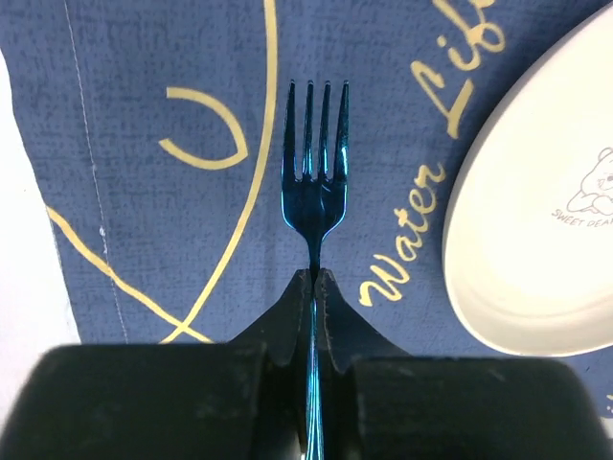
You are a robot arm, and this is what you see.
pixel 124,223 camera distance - 156 millimetres.
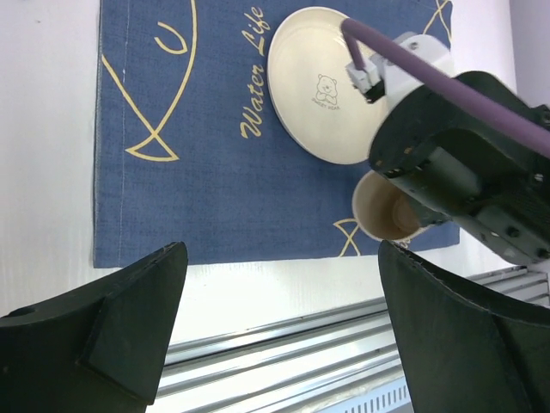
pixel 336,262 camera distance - 431 millimetres.
